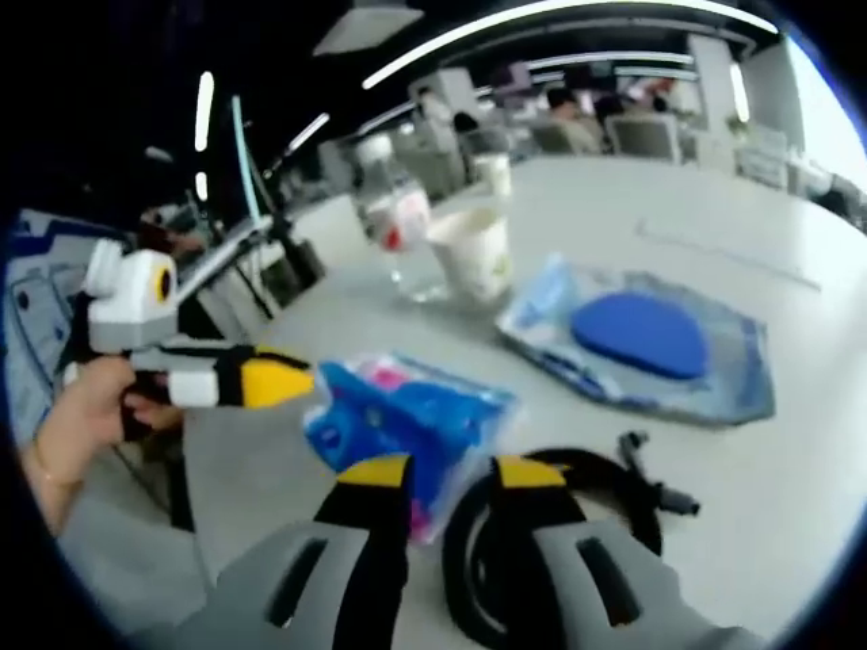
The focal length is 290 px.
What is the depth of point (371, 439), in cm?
17.6
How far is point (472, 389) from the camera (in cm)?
18.9
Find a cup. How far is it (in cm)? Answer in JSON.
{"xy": [468, 240], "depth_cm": 20.2}
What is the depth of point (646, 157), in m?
1.162
